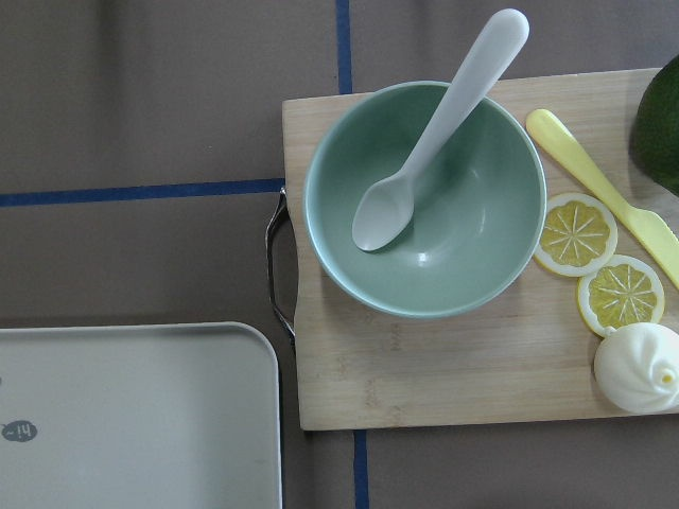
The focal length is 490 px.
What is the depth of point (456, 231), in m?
0.321
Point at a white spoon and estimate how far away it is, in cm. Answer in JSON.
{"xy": [383, 216], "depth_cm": 31.7}
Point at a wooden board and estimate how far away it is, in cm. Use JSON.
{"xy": [510, 361], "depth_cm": 34.2}
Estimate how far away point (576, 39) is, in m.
0.364
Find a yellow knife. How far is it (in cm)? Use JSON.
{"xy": [545, 127], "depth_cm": 34.3}
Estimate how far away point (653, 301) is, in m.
0.335
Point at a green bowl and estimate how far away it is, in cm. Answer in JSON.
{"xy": [468, 243], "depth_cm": 31.3}
